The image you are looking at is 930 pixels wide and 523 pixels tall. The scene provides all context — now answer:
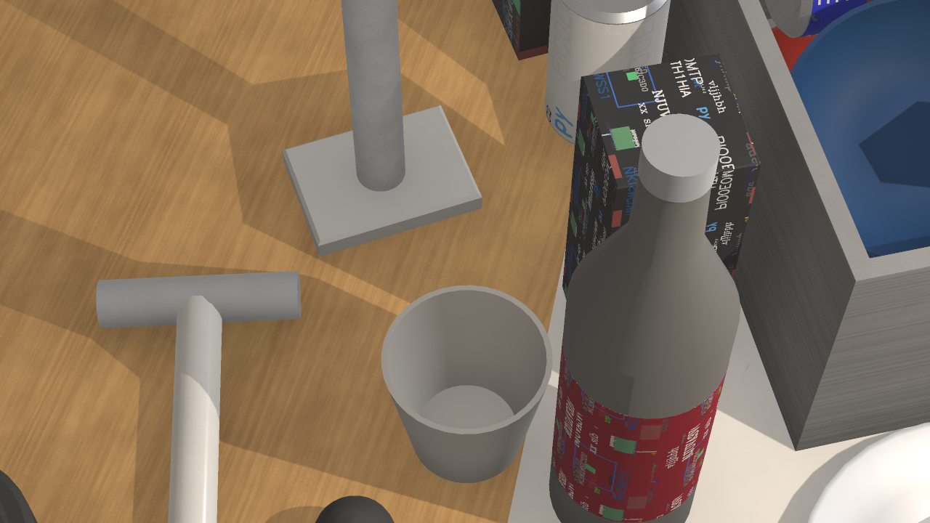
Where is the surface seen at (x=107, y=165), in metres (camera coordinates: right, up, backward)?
(-0.212, 0.057, -1.025)

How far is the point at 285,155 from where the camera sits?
39.84 inches

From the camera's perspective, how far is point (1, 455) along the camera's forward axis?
92.0 cm

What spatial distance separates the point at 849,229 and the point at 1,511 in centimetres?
41.4

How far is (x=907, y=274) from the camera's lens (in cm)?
78.4

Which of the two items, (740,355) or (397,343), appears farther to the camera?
(740,355)

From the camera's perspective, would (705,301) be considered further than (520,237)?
No

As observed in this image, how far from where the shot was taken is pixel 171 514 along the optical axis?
0.880 metres

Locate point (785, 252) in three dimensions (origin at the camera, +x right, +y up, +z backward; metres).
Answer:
(0.162, 0.005, -0.872)

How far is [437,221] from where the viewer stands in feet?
3.282

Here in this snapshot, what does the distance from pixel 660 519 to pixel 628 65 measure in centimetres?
26.0

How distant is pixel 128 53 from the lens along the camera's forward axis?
107.2cm

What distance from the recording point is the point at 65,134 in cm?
103.8

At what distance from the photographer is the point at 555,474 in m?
0.873

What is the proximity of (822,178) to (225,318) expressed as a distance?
33.9cm

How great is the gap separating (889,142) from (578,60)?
0.176m

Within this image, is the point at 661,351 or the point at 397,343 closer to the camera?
the point at 661,351
